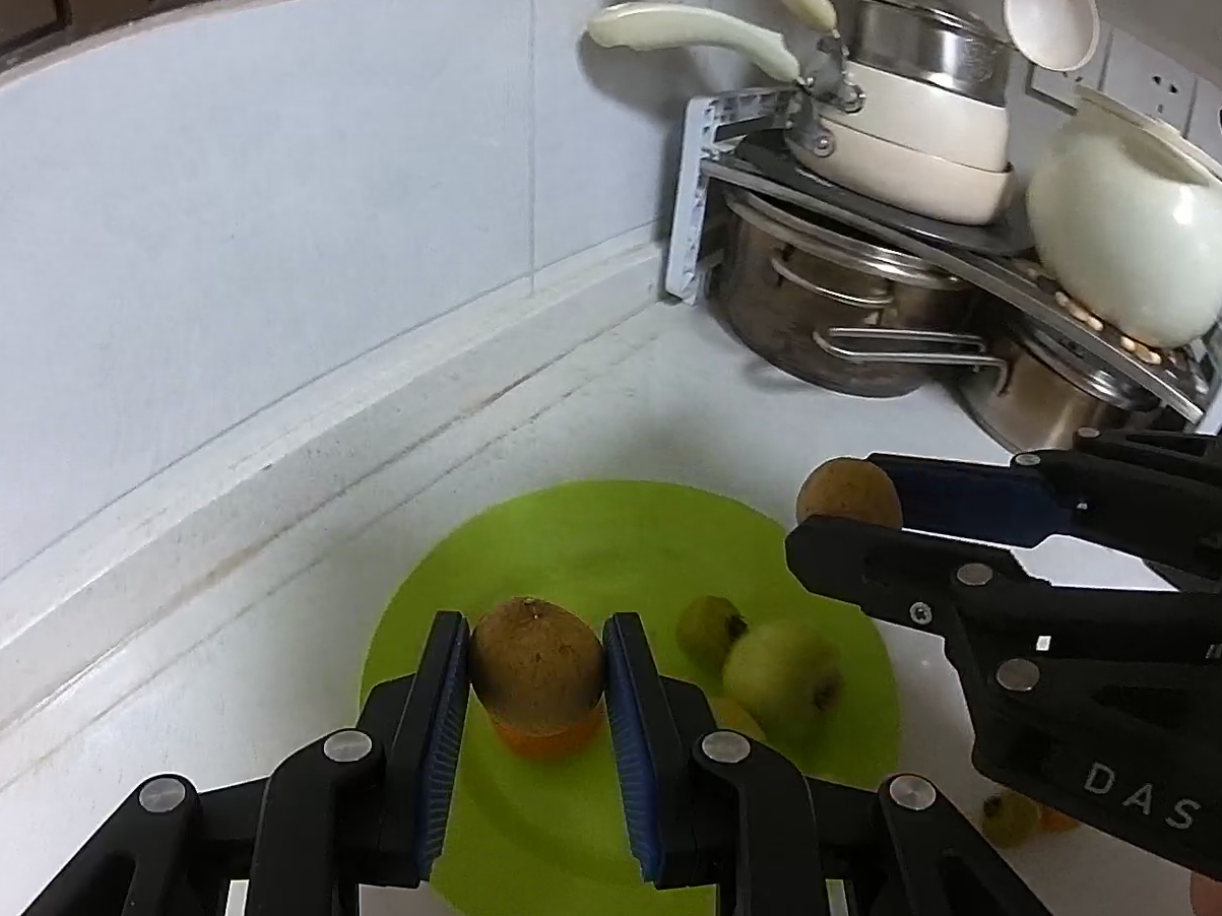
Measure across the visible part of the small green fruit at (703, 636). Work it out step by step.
Physical span: about 2.8 cm
Opposite edges: (689, 657), (729, 600)
Apparent span = sqrt((729 - 689)^2 + (657 - 600)^2) = 70 px
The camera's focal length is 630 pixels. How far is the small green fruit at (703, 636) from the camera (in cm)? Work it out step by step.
Depth = focal length * physical span / apparent span = 630 * 2.8 / 70 = 25.2 cm
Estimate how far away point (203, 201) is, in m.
0.205
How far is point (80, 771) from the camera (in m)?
0.203
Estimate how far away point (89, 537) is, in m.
0.231
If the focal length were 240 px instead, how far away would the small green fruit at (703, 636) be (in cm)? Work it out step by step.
Depth = focal length * physical span / apparent span = 240 * 2.8 / 70 = 9.6 cm
